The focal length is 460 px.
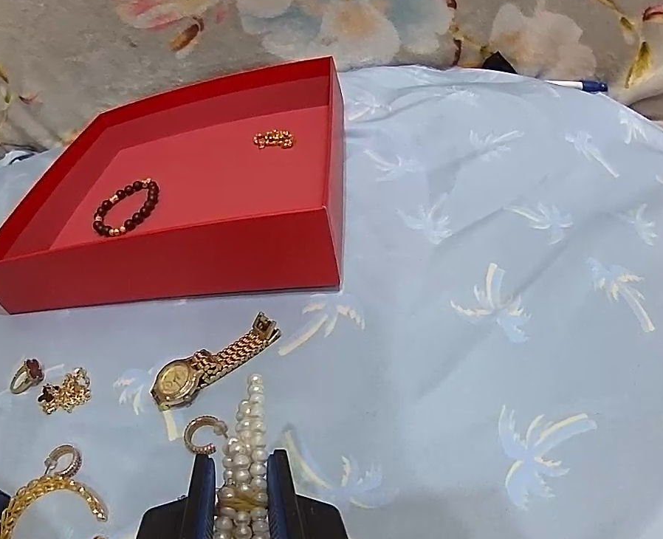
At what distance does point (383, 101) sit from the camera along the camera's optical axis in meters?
0.412

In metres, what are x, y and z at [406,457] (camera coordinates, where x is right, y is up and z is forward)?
(0.031, -0.070, 0.162)

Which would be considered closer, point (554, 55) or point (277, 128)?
point (277, 128)

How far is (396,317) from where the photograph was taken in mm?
224

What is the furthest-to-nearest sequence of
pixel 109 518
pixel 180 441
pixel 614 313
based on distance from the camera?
pixel 614 313
pixel 180 441
pixel 109 518

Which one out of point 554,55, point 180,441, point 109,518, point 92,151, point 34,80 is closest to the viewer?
point 109,518

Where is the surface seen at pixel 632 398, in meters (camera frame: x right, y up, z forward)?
(0.140, -0.048, 0.170)

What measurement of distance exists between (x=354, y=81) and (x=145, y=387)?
379 mm

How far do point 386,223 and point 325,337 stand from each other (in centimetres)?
10.4

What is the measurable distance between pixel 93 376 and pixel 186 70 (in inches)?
17.05

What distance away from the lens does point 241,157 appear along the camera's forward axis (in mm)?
366

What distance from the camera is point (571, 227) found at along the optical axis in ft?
0.897

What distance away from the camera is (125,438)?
0.178m

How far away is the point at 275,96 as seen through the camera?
40.7cm

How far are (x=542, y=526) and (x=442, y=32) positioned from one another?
480mm

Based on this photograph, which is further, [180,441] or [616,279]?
[616,279]

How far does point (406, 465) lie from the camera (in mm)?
160

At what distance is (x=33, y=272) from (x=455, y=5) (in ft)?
1.542

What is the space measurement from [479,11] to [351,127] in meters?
0.225

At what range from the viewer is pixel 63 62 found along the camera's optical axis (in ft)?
1.601

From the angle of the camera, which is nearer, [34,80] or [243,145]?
[243,145]

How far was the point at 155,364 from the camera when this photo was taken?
0.215 m

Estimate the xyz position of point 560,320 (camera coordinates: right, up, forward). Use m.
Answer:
(0.117, -0.020, 0.212)
